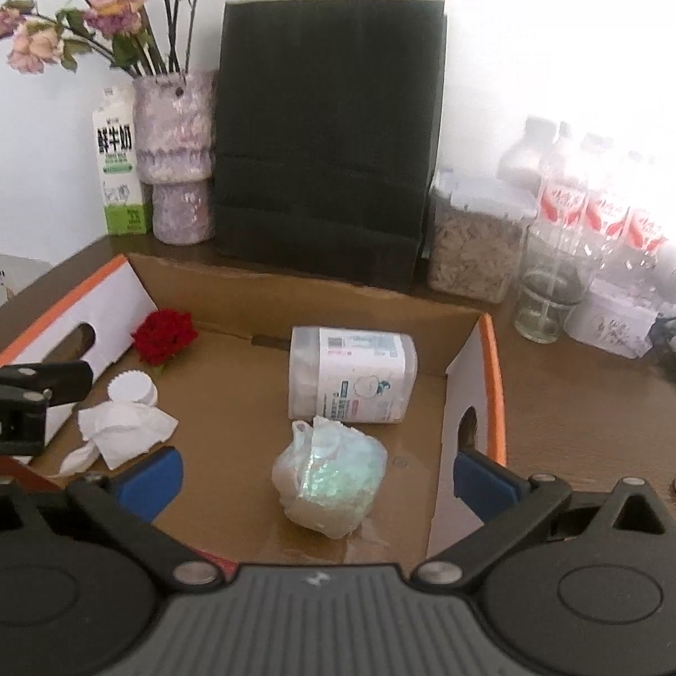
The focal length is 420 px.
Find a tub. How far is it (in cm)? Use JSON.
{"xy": [353, 374], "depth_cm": 26.6}
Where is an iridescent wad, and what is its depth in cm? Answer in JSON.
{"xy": [330, 478], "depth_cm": 20.5}
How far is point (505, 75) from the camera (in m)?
0.38
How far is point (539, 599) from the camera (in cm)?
4.6
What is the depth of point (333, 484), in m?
0.20
